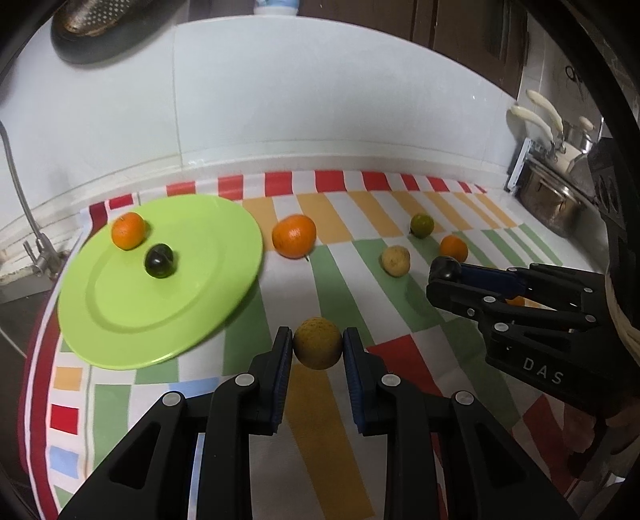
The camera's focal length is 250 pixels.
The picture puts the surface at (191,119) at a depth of 235mm.
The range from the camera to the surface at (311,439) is 117mm.
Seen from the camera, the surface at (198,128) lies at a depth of 247mm.
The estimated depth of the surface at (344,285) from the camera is 204mm.
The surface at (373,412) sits 69mm from the camera.
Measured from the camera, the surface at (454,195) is 374mm away.
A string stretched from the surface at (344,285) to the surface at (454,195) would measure 315mm.
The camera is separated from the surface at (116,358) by 116mm.
